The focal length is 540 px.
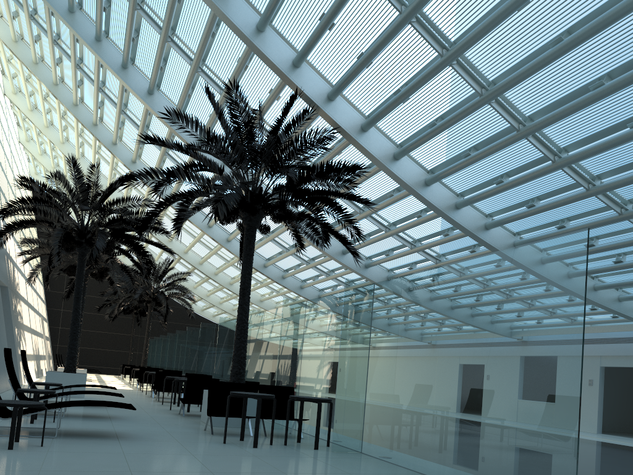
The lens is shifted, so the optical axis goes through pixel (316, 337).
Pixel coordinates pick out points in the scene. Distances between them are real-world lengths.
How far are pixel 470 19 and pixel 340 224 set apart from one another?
86.4ft

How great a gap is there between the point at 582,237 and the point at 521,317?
98 cm

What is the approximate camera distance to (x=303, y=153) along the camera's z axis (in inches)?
397

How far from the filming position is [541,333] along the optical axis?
5.24 meters

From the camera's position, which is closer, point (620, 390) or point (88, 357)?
point (620, 390)

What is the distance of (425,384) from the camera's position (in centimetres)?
691

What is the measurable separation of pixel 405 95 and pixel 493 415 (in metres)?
6.99

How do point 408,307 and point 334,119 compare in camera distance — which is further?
point 334,119

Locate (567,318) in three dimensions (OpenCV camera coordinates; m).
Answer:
(2.31, -0.18, 4.96)

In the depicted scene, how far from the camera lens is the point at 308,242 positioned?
17.9m

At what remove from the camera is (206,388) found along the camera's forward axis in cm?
1193

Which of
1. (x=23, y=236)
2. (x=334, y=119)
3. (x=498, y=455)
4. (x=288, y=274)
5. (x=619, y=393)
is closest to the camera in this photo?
(x=498, y=455)

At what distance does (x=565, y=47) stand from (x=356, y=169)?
4.45 metres

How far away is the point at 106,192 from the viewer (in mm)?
14791

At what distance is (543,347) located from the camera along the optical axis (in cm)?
519

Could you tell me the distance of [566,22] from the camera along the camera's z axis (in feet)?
88.3

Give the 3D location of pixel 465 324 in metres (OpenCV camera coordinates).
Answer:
(1.75, -0.16, 6.30)

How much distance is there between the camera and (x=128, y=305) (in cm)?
3426

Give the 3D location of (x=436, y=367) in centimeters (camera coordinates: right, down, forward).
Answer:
(150, 37, 673)

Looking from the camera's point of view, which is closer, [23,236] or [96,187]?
[96,187]

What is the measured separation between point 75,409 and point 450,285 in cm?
841

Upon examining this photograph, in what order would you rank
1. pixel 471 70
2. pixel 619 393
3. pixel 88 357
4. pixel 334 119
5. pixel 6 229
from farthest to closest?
pixel 88 357 > pixel 619 393 > pixel 6 229 > pixel 334 119 > pixel 471 70

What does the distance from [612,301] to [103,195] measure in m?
14.1
